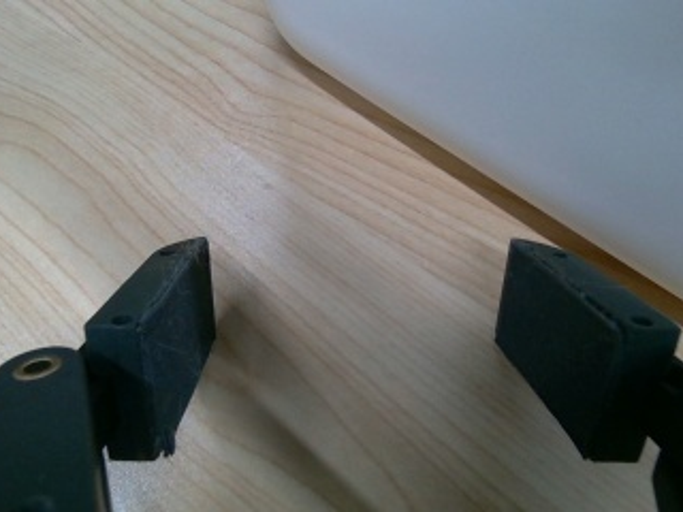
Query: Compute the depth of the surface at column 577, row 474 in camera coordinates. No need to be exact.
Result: 0.09 metres
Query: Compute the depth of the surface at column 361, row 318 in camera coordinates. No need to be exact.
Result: 0.11 metres
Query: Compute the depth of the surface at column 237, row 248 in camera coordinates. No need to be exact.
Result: 0.11 metres
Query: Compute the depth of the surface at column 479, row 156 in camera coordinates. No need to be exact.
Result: 0.11 metres
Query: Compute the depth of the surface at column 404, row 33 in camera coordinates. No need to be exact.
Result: 0.10 metres
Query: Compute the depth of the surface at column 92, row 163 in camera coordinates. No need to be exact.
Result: 0.13 metres
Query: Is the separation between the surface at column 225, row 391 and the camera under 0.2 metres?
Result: yes
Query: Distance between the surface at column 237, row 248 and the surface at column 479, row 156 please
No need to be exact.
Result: 0.06 metres
